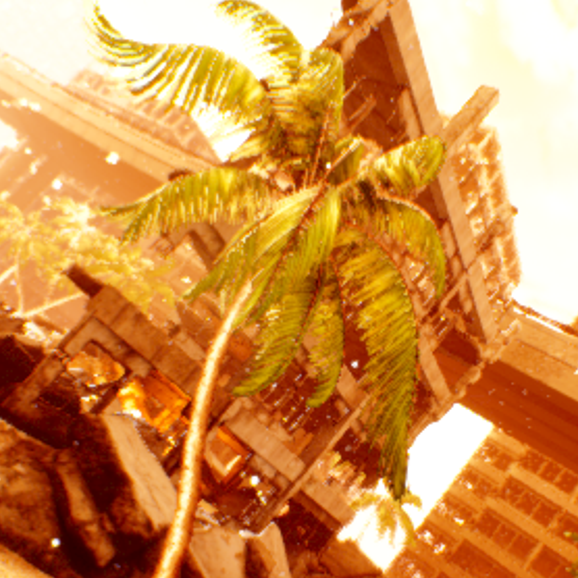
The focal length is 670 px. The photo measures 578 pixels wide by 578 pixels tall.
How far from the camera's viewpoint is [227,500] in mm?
24359

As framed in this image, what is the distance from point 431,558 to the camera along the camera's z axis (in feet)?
170

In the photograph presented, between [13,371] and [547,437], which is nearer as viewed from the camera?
[13,371]

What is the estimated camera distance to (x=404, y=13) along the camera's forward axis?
630 inches

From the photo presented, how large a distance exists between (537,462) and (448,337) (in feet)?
98.4

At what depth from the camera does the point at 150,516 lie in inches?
457

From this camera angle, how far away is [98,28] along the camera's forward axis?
7455 mm

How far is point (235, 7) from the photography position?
9.65 m

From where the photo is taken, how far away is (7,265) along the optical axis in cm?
8262

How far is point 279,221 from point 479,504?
51378 mm

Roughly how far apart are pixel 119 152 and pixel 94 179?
55.8ft

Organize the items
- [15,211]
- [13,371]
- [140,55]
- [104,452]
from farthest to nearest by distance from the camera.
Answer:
[15,211] > [13,371] > [104,452] > [140,55]

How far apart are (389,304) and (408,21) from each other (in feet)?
33.0

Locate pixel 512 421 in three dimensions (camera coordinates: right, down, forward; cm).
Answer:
(1522, 900, 4308)

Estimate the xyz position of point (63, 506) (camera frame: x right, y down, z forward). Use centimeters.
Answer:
(-392, 386, 1165)

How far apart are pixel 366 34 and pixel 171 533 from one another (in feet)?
37.2

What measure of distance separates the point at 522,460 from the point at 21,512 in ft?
147

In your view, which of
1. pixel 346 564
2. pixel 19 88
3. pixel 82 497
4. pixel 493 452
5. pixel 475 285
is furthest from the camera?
pixel 19 88

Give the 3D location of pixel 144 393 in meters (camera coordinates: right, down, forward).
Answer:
(-6.49, 4.96, 30.80)

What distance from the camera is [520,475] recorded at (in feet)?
157

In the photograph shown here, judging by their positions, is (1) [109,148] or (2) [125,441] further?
(1) [109,148]

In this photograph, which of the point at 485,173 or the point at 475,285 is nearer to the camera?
the point at 475,285

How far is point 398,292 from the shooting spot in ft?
28.3
